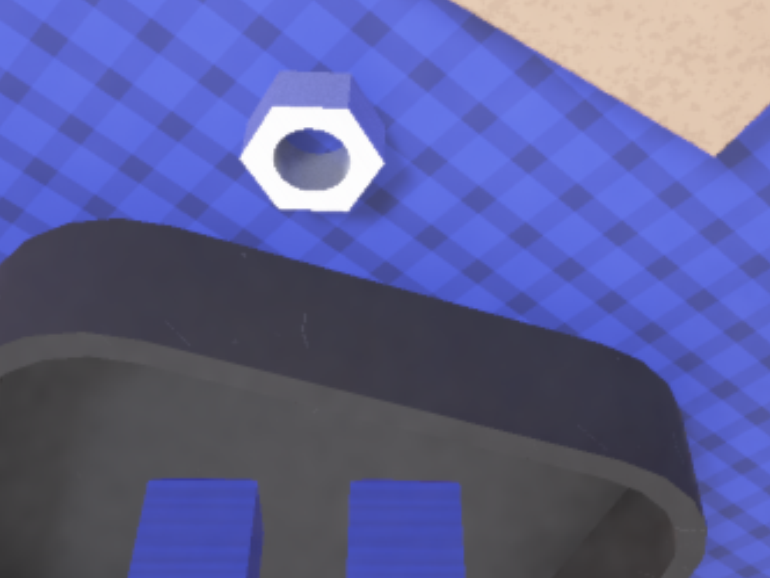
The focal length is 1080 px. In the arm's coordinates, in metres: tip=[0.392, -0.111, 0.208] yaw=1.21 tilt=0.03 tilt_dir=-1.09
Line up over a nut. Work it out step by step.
Nut: at (314, 170)
Going straight down, the gripper lands at: (352, 31)
Error right in the image ≈ -0.008 m
Error up in the image ≈ -0.030 m
Image right, in the arm's axes = (cos(yaw), sin(yaw)) = (cos(1.21), sin(1.21)) = (0.353, 0.936)
Image up, in the arm's axes = (-sin(yaw), cos(yaw)) = (-0.936, 0.353)
Move = error right × image right + error up × image up = -0.008 × (0.353, 0.936) + (-0.030) × (-0.936, 0.353) = (0.025, -0.018) m
Target = tip + move = (0.392, -0.111) + (0.025, -0.018) = (0.417, -0.129) m
Length of the move = √(0.025² + (-0.018)²) = 0.031 m
Lined up to begin with (within 0.02 m)? 0.031 ≥ 0.02, so no
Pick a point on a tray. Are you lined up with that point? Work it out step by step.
Tray: at (316, 347)
Going straight down, the gripper lands at: (352, 31)
Error right in the image ≈ -0.007 m
Error up in the image ≈ -0.063 m
Image right, in the arm's axes = (cos(yaw), sin(yaw)) = (cos(1.21), sin(1.21)) = (0.353, 0.936)
Image up, in the arm's axes = (-sin(yaw), cos(yaw)) = (-0.936, 0.353)
Move = error right × image right + error up × image up = -0.007 × (0.353, 0.936) + (-0.063) × (-0.936, 0.353) = (0.056, -0.029) m
Target = tip + move = (0.392, -0.111) + (0.056, -0.029) = (0.448, -0.140) m
Length of the move = √(0.056² + (-0.029)²) = 0.063 m
Lined up (within 0.02 m)? 0.063 ≥ 0.02, so no
